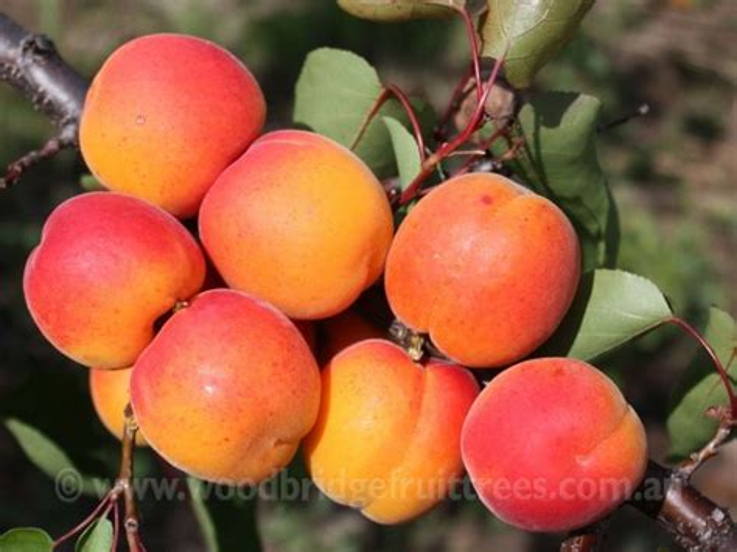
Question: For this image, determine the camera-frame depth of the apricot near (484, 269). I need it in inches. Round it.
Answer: Looks like 15 inches.

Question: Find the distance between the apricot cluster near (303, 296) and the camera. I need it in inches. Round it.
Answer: About 16 inches.

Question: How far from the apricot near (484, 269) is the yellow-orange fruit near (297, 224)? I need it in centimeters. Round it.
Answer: The distance is about 5 centimeters.

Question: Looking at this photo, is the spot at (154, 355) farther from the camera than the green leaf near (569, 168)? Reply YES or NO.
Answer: NO

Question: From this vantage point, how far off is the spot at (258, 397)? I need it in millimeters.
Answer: About 387 millimeters from the camera.

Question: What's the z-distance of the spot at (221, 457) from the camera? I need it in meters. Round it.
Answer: The camera is 0.39 meters from the spot at (221, 457).

